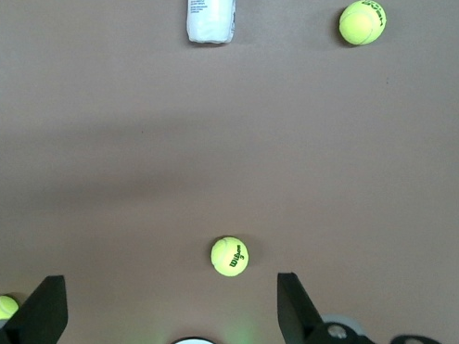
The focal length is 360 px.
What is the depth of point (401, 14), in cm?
58.1
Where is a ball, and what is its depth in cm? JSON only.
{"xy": [363, 19], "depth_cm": 53.3}
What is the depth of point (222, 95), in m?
0.618
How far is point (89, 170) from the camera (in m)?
0.654
